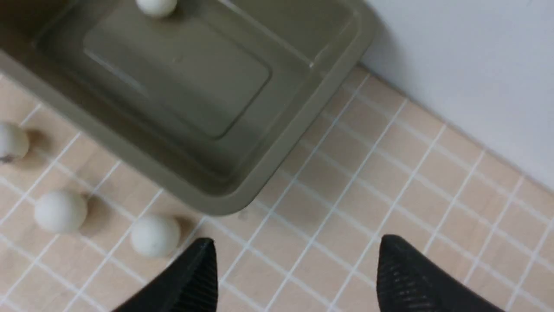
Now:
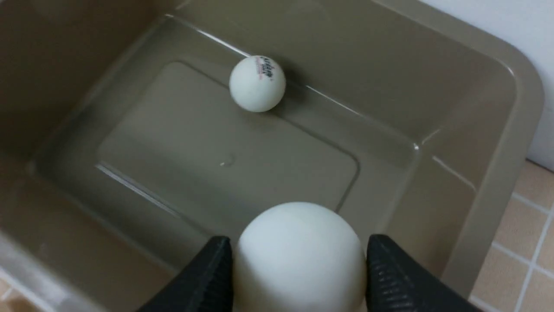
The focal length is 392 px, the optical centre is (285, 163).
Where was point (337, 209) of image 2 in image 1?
[251, 100]
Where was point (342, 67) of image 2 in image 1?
out of view
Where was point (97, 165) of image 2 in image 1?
[83, 50]
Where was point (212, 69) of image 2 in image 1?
out of view
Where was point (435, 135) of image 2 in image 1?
[323, 56]
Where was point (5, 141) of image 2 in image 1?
[17, 24]
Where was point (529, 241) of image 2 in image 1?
[373, 133]
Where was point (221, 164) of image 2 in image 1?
[173, 59]
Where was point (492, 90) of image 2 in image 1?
[349, 25]
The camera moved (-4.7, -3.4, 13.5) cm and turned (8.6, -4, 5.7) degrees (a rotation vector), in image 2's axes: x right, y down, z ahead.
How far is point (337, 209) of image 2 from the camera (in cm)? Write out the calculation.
Same point in image 1: (251, 100)
Lens distortion: small
Without the rotation = (251, 100) rotated by (-8.6, 4, -5.7) degrees = (276, 162)
Parallax in x = 276 - 337 = -61 px
Pixels from centre = 276 - 285 = -9 px
Depth = (focal length × move right - pixels from centre × move ahead) / parallax = (392 × (-4.7) - (-9) × 13.5) / (-61) = (-1842.4 - (-121.5)) / (-61) = -1720.9 / (-61) = 28.2 cm
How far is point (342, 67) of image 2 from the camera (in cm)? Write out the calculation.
Same point in image 1: out of view, so can't triangulate
Estimated depth ≈ 28.2 cm
